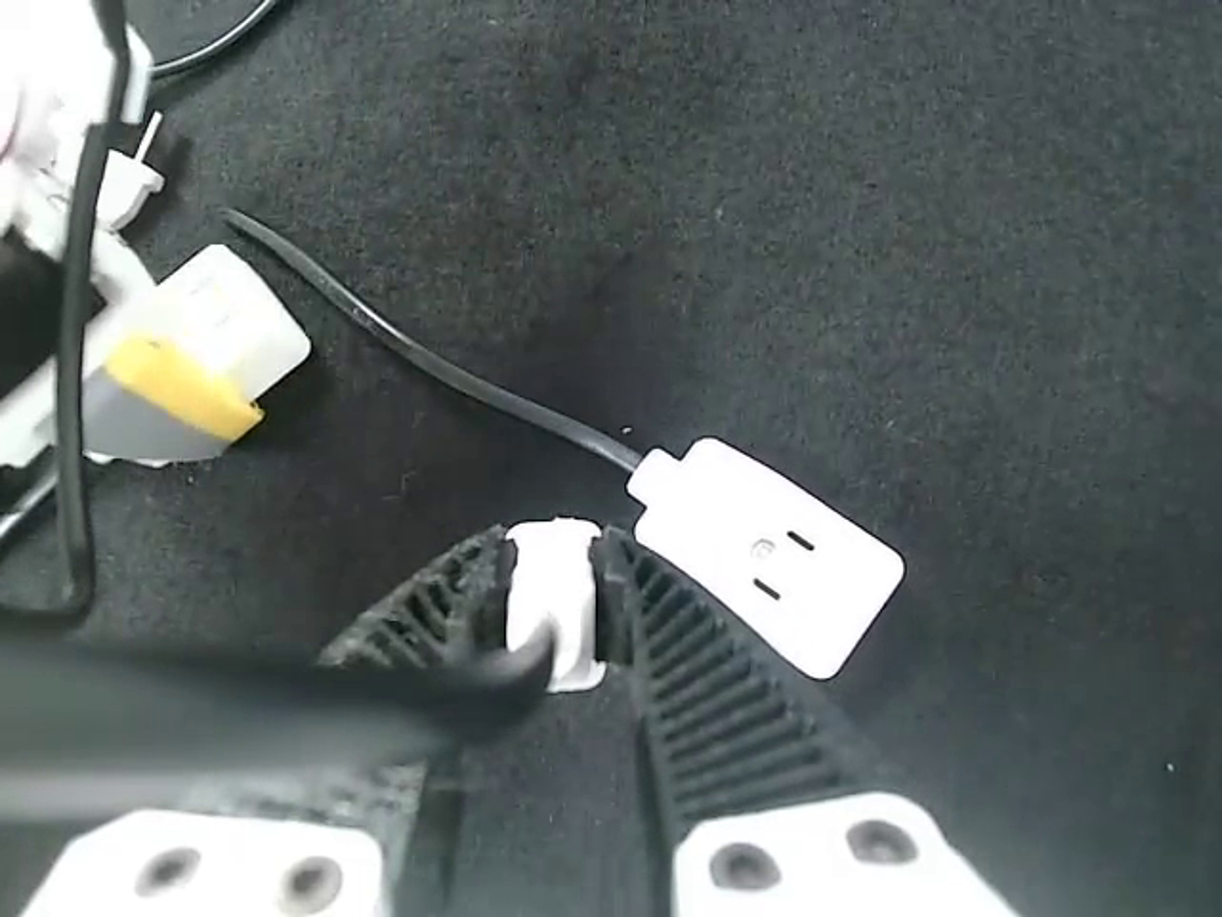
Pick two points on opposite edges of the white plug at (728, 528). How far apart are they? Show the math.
Physical size ≈ 5.5 cm
Edges: (640, 468), (870, 626)
Size in the image = sqrt((870 - 640)^2 + (626 - 468)^2) = 279 px
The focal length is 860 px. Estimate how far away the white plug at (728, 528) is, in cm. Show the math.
Depth = focal length * physical size / size in the image = 860 * 5.5 / 279 = 17.0 cm
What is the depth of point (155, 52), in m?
0.237
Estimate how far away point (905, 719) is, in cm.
18.2
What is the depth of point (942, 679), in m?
0.182
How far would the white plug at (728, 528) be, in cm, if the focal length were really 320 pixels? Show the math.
Depth = focal length * physical size / size in the image = 320 * 5.5 / 279 = 6.3 cm
